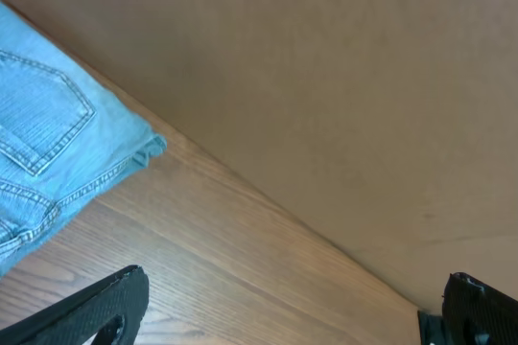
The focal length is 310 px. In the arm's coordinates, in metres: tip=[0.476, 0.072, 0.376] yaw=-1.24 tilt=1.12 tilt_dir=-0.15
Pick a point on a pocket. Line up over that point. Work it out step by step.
Pocket: at (42, 111)
Going straight down, the gripper lands at: (58, 315)
Offset right in the image ≈ -0.085 m
Offset up in the image ≈ 0.210 m
Image right, in the arm's axes = (cos(yaw), sin(yaw)) = (cos(-1.24), sin(-1.24)) = (0.325, -0.946)
Image up, in the arm's axes = (-sin(yaw), cos(yaw)) = (0.946, 0.325)
Move = offset right * image right + offset up * image up = -0.085 * (0.325, -0.946) + 0.210 * (0.946, 0.325) = (0.171, 0.149) m
Goal = tip + move = (0.476, 0.072) + (0.171, 0.149) = (0.647, 0.221) m
Distance to move = sqrt(0.171^2 + 0.149^2) = 0.227 m
Lined up already (within 0.02 m)? 0.227 >= 0.02, so no
